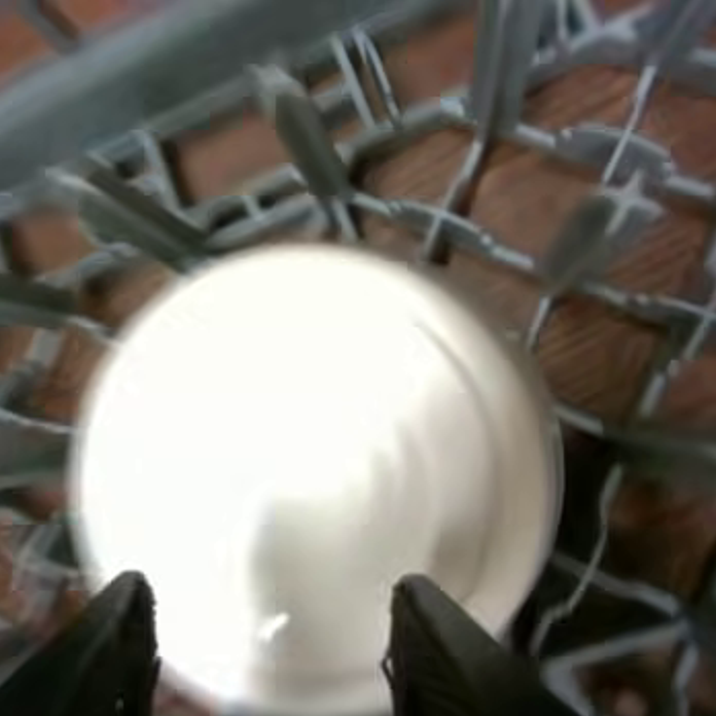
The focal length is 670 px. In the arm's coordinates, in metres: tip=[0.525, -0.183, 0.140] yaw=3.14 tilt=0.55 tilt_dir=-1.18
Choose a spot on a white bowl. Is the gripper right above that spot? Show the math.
White bowl: at (319, 449)
Where the gripper would land: (311, 560)
Offset right in the image ≈ 0.002 m
Offset up in the image ≈ 0.021 m
Image right, in the arm's axes = (cos(yaw), sin(yaw)) = (cos(3.14), sin(3.14)) = (-1.000, 0.002)
Image up, in the arm's axes = (-sin(yaw), cos(yaw)) = (-0.002, -1.000)
Move = offset right · image right + offset up · image up = 0.002 · (-1.000, 0.002) + 0.021 · (-0.002, -1.000) = (-0.002, -0.021) m
New position = tip + move = (0.525, -0.183) + (-0.002, -0.021) = (0.523, -0.204) m
Distance to move = √((-0.002)² + (-0.021)²) = 0.021 m
Lined up (within 0.02 m)? 0.021 ≥ 0.02, so no
